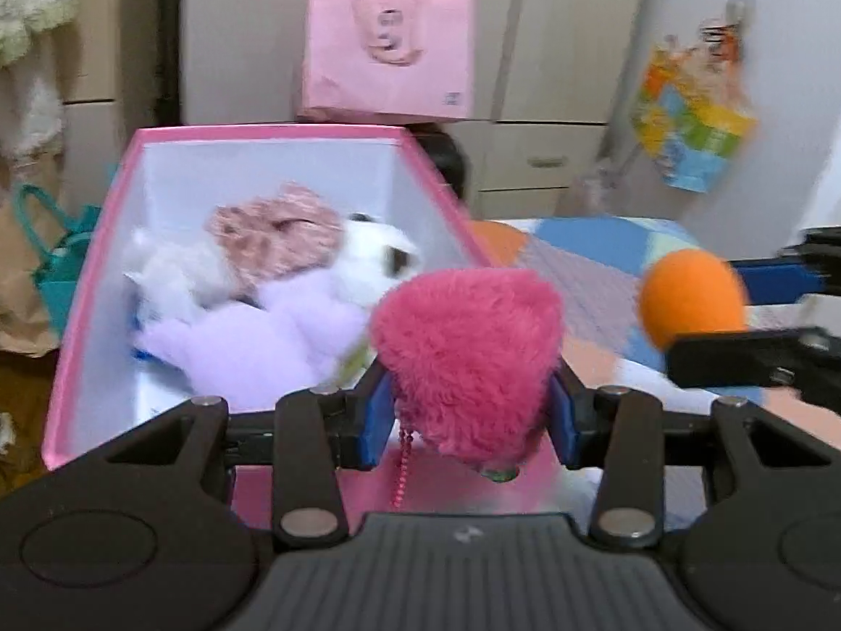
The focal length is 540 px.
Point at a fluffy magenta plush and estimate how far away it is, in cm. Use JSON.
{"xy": [467, 343], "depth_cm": 13.2}
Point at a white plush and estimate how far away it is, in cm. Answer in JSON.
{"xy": [379, 258], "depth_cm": 33.8}
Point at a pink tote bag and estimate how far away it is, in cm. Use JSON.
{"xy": [387, 52], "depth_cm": 95.6}
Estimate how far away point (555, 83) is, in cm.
127.5
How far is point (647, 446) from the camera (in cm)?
8.1
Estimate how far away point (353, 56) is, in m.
0.935
